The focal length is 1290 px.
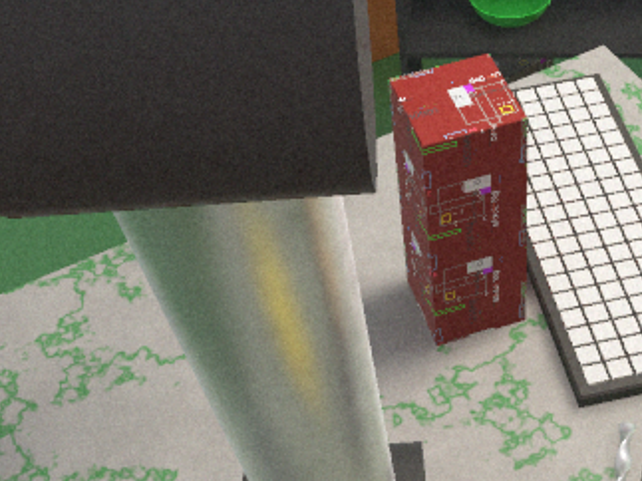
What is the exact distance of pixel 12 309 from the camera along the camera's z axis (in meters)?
1.084

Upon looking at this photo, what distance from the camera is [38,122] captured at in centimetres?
32.9

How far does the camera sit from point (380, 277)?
1.062m

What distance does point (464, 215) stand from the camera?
91.0cm

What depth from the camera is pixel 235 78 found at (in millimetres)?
320

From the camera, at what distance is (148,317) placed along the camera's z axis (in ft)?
3.481

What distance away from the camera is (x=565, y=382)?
3.166 feet

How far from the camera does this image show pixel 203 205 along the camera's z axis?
37.5 cm
